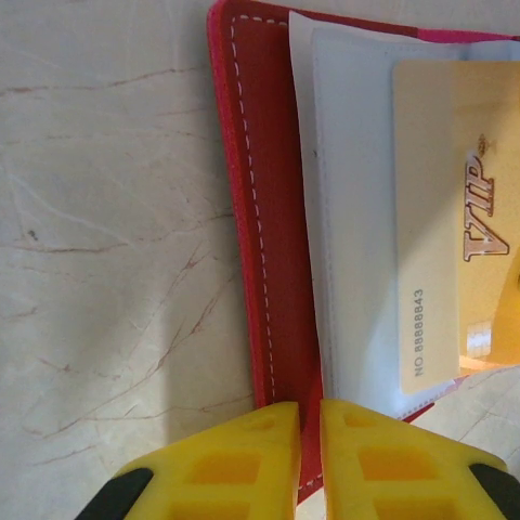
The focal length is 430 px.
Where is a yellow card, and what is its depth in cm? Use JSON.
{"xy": [480, 124], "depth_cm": 10.9}
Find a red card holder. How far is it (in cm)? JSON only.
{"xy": [247, 31], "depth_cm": 7.5}
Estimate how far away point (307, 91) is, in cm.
8.3
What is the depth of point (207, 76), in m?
0.074
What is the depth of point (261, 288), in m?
0.085
